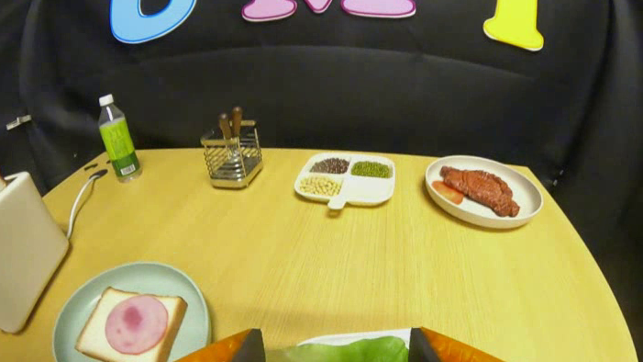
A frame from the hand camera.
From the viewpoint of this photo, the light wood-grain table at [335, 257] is 35.2 cm away.
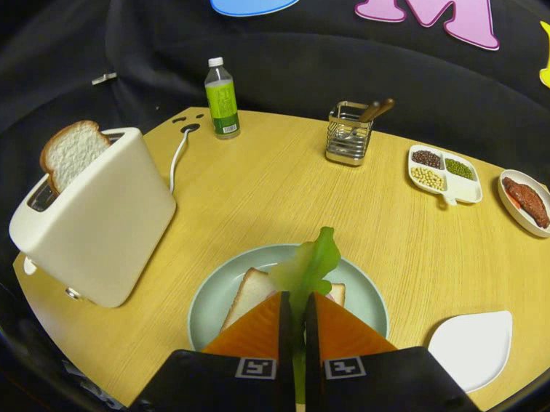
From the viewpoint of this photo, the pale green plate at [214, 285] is 24.2 cm away.
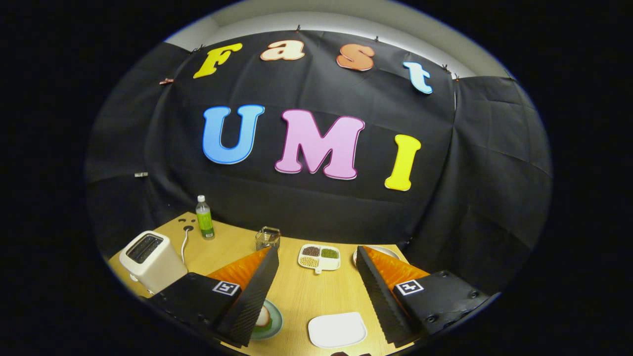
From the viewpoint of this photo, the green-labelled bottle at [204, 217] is 51.1 cm away.
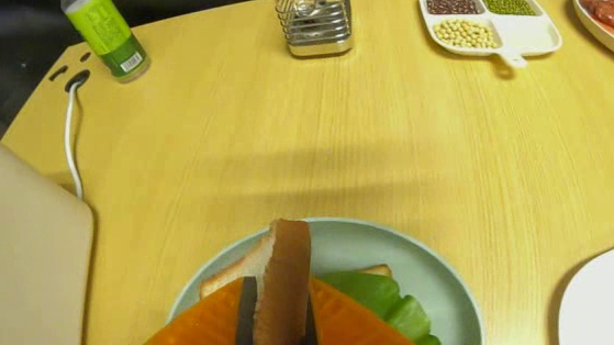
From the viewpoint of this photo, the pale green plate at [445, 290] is 20.7 cm away.
